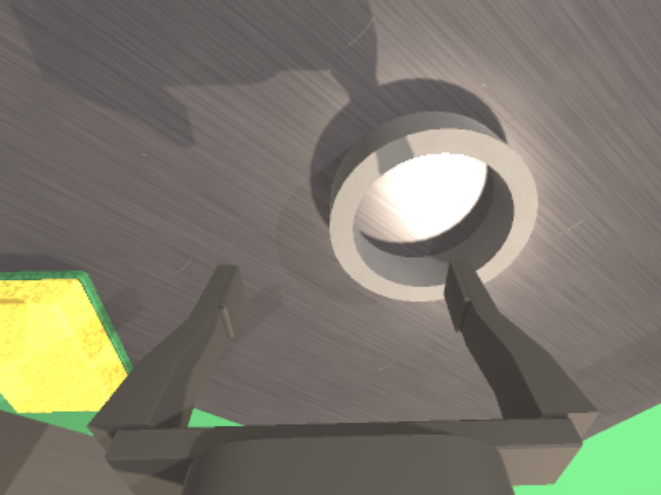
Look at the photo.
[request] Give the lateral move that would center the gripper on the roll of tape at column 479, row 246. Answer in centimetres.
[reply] 7.3cm to the right
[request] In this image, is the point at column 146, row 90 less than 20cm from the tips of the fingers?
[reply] yes
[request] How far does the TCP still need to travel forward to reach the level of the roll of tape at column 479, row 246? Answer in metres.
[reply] 0.052m
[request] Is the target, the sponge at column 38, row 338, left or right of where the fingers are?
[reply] left
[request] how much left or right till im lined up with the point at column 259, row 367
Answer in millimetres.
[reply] 62mm to the left
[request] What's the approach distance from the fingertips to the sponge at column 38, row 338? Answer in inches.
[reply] 1.2in
